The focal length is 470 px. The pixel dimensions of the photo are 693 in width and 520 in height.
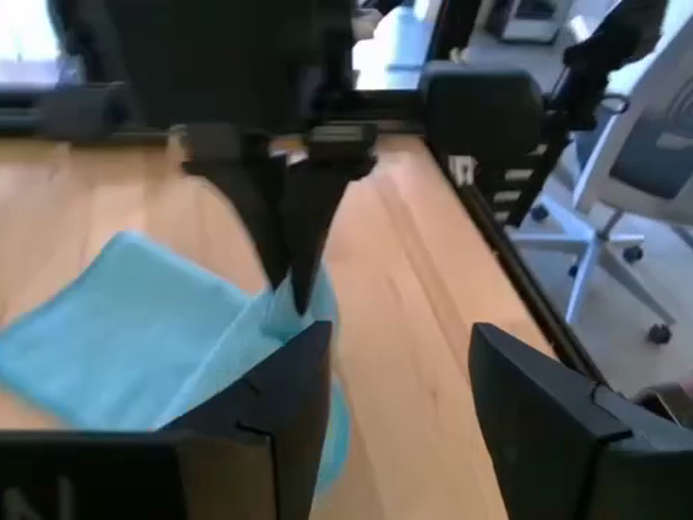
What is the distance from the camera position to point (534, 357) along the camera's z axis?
8.3cm

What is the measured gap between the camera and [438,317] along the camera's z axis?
0.41 metres

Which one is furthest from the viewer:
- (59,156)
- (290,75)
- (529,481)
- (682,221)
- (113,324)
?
(682,221)

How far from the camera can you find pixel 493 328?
97 millimetres

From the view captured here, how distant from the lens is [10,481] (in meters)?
0.04

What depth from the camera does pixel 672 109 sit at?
3.325 feet

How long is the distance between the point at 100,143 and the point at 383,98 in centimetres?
42.7

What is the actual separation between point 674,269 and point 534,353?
2018 mm

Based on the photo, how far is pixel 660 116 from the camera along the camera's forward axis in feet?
3.38

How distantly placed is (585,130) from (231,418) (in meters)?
0.74

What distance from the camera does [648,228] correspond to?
186.2 cm

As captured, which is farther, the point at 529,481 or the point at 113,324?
the point at 113,324

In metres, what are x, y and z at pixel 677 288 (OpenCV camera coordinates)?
(1.197, 0.102, 1.640)

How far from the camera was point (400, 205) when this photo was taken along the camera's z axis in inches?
19.98

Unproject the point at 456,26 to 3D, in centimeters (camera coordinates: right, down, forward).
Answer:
(12.2, -25.7, 51.1)

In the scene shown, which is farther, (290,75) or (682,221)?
(682,221)
